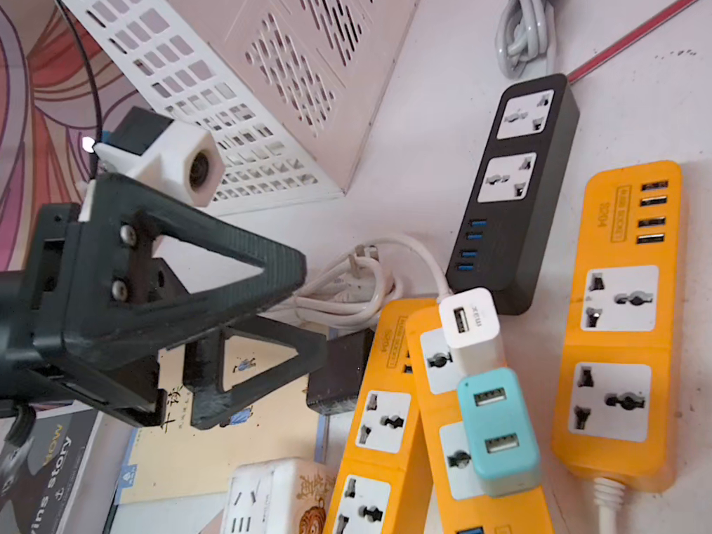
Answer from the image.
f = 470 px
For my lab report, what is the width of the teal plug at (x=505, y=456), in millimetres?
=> 26 mm
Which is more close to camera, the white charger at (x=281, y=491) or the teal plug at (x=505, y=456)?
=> The teal plug
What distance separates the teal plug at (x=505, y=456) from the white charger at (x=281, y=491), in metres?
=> 0.148 m
